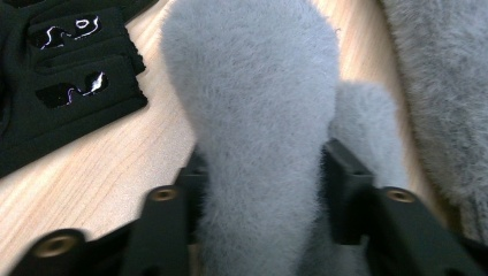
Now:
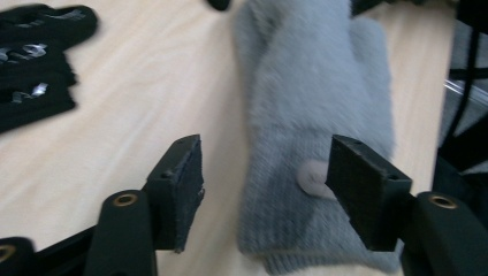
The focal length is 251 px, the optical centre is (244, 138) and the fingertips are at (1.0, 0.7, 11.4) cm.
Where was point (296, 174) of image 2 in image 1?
out of view
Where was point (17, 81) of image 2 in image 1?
[68, 72]
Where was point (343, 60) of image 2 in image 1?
out of view
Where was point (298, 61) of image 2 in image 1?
out of view
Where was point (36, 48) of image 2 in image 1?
[88, 23]
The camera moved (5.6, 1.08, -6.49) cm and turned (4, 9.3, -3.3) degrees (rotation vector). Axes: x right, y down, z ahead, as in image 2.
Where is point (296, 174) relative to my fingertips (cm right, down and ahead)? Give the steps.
Match in image 1: out of view, so can't triangulate
Depth ≈ 15.6 cm
Right of the camera = (x − centre x) × depth ÷ focal length = (296 − 244) × 15.6 ÷ 251 = 3.2 cm
Down from the camera = (y − centre y) × depth ÷ focal length = (174 − 138) × 15.6 ÷ 251 = 2.2 cm
Offset = (right, down, depth) − fingertips = (3.2, 2.2, 15.6) − (1.0, 0.7, 11.4) = (2.2, 1.5, 4.2) cm
If I closed now, would that point be between the fingertips? no
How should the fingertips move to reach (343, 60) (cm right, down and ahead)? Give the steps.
Match in image 1: out of view, so can't triangulate
Depth ≈ 18.1 cm
Right of the camera = (x − centre x) × depth ÷ focal length = (343 − 244) × 18.1 ÷ 251 = 7.1 cm
Down from the camera = (y − centre y) × depth ÷ focal length = (60 − 138) × 18.1 ÷ 251 = -5.6 cm
Offset = (right, down, depth) − fingertips = (7.1, -5.6, 18.1) − (1.0, 0.7, 11.4) = (6.1, -6.3, 6.7) cm
If I closed now, would that point be between the fingertips? no
